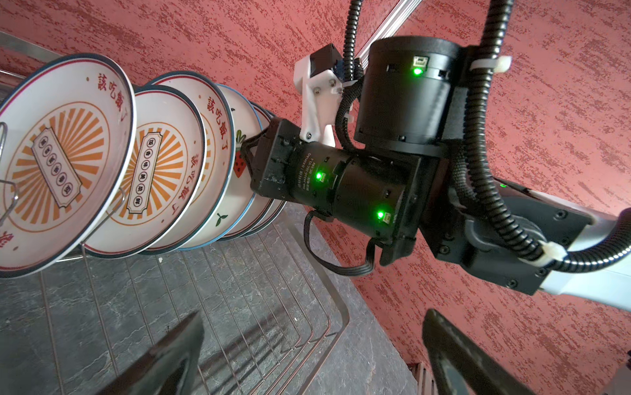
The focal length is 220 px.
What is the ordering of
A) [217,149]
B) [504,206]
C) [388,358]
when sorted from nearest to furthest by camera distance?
[504,206]
[217,149]
[388,358]

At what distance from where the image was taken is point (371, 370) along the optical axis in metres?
0.446

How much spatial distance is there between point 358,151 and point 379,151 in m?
0.028

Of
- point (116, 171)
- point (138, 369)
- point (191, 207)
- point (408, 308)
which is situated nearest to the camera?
point (138, 369)

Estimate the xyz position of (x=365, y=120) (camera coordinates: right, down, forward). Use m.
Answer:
(0.035, -0.047, 0.148)

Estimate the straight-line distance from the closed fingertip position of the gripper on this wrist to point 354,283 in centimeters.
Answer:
65.5

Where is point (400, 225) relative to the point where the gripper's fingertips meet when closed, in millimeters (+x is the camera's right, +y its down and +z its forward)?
(59, -33, 54)

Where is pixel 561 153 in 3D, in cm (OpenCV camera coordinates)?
(54.6, -8.7, 48.7)

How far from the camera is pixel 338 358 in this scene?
404 mm

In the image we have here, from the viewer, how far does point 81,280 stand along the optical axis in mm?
225

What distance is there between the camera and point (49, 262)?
152 mm

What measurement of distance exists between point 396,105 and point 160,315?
0.310 meters

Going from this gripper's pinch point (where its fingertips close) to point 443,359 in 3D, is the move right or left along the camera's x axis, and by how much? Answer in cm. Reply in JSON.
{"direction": "right", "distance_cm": 4.9}

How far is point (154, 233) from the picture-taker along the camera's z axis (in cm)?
21.4

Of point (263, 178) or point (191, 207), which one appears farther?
point (191, 207)

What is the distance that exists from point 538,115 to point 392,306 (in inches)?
22.41

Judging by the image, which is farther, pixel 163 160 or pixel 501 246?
pixel 163 160

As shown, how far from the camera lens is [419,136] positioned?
0.134 meters

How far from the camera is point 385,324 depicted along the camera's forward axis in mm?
653

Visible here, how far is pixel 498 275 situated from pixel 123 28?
53.6 centimetres

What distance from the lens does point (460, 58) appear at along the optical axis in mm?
125

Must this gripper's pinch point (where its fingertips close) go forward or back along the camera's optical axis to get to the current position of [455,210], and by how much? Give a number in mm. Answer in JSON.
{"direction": "forward", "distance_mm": 41}

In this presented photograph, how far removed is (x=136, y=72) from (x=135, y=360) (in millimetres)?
419

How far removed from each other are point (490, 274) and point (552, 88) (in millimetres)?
623

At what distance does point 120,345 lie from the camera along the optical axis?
8.46 inches

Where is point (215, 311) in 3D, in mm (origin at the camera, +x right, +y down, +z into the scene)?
(-131, 145, 300)

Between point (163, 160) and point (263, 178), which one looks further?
point (163, 160)
